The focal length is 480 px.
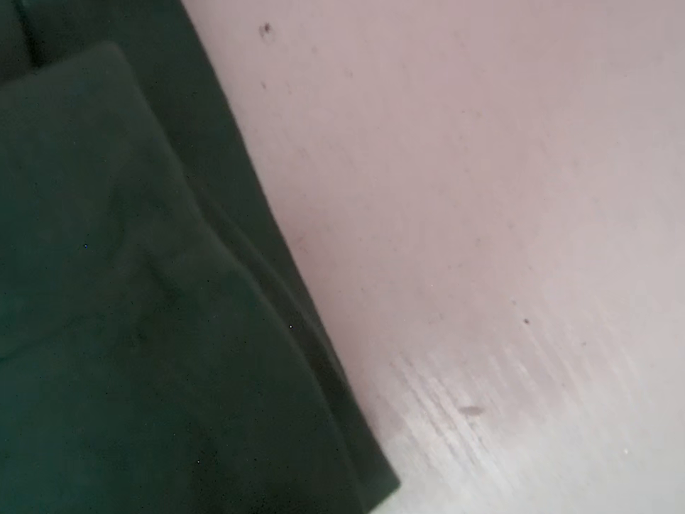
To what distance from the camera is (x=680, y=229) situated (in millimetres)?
116

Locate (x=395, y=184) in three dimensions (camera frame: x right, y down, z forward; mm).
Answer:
(12, -15, 108)

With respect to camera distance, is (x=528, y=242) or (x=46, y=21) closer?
(x=46, y=21)

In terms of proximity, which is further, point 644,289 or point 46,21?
point 644,289

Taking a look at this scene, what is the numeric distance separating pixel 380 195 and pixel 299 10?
0.132 feet

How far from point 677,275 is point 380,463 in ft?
0.274

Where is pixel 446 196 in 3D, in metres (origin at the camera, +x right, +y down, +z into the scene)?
(0.023, -0.013, 0.110)

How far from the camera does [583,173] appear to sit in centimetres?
11.3

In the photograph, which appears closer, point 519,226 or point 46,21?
point 46,21

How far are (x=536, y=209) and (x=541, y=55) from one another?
32 millimetres

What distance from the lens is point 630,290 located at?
11.6 centimetres

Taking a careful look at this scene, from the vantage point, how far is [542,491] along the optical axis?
118 millimetres

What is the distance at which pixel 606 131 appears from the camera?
4.43 inches

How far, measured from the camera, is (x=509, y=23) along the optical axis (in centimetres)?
10.8

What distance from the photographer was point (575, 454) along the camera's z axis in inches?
4.65

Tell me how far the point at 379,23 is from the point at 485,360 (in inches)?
2.97

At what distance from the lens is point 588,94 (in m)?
0.112

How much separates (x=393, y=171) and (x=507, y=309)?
0.041 m

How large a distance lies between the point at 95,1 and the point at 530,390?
0.123 meters

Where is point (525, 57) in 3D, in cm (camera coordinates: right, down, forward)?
(4.0, -4.1, 10.9)

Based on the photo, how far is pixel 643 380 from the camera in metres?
0.118
